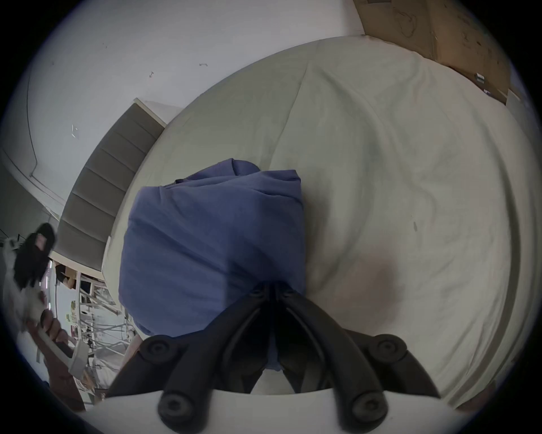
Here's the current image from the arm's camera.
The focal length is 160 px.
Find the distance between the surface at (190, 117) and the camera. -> 50.6 cm
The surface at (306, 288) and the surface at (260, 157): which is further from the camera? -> The surface at (260, 157)
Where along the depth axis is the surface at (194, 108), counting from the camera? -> 60.1 cm
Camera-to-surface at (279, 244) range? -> 10.7 cm
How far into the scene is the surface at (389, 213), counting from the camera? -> 9.1 cm
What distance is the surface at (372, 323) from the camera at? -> 7.3 cm
